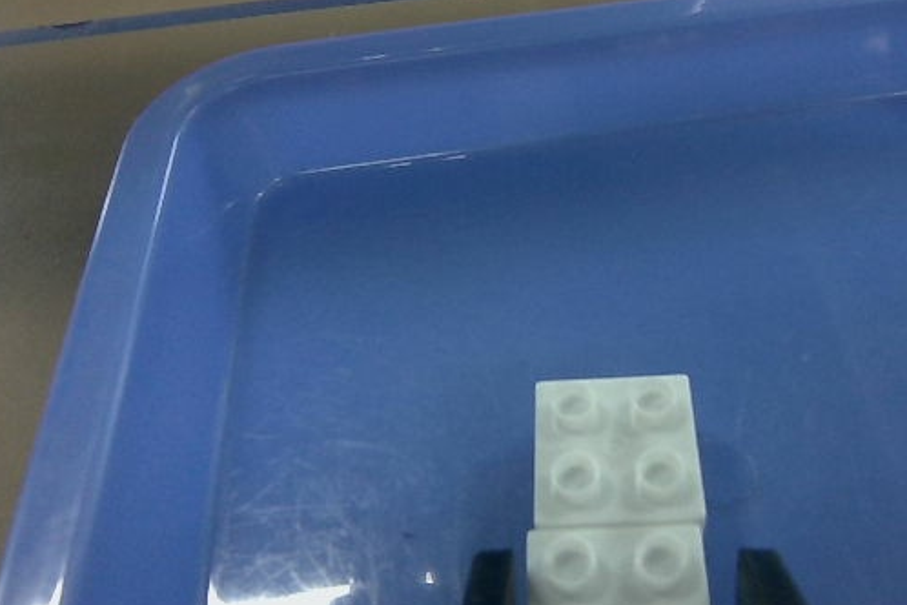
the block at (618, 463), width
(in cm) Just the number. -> 3.2
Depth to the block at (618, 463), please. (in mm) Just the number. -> 166
